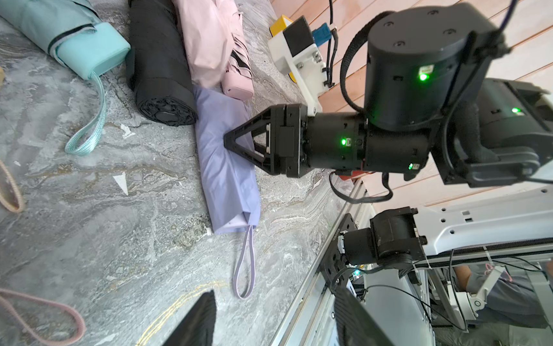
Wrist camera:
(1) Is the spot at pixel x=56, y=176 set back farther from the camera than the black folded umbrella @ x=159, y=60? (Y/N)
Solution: N
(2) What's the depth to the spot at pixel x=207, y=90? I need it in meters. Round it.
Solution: 0.28
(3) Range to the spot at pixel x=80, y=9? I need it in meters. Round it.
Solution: 0.18
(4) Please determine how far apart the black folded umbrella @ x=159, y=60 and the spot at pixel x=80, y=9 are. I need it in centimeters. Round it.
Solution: 6
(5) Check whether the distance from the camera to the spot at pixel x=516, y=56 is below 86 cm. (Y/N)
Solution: Y
